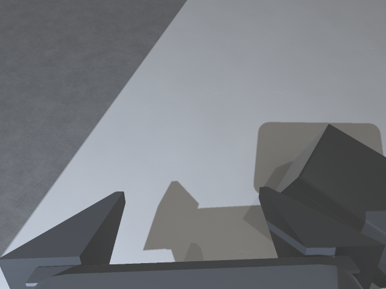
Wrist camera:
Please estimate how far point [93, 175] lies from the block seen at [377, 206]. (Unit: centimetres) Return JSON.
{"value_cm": 17.8}
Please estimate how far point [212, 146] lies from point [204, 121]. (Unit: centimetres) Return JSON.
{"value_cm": 2.7}
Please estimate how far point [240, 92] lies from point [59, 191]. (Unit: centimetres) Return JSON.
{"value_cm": 17.5}
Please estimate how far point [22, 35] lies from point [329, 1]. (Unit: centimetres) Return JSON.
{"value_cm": 130.1}
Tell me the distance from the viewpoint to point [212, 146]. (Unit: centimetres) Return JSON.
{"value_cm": 20.3}
